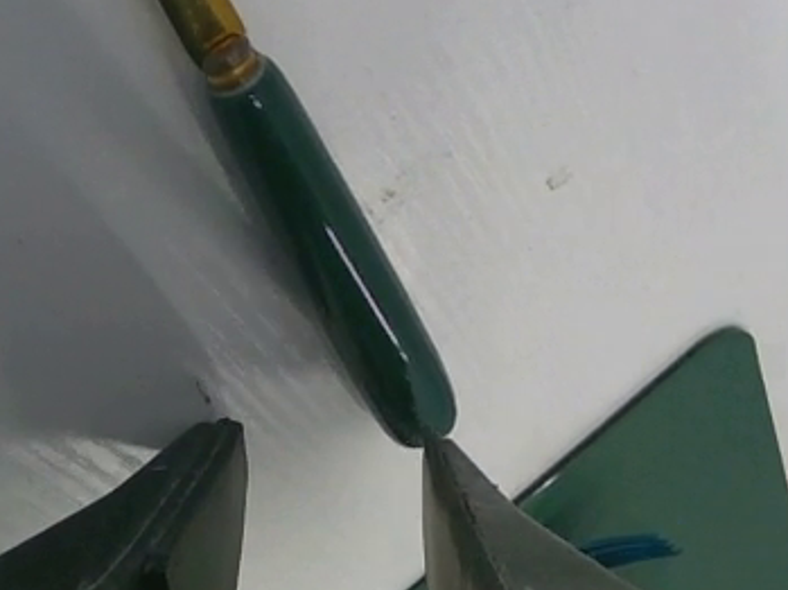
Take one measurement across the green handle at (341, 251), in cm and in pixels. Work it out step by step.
Real size ≈ 1.2 cm
Endpoints: (301, 273), (373, 235)
Apparent size = √((373 − 301)² + (273 − 235)²) = 81 px
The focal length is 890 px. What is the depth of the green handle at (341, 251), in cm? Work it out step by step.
Distance from the camera = focal length × real size ÷ apparent size = 890 × 1.2 ÷ 81 = 13.2 cm
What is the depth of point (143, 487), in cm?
11.1
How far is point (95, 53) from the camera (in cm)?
10.6
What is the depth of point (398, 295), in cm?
14.1
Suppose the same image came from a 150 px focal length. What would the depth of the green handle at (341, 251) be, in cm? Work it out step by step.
Distance from the camera = focal length × real size ÷ apparent size = 150 × 1.2 ÷ 81 = 2.2 cm
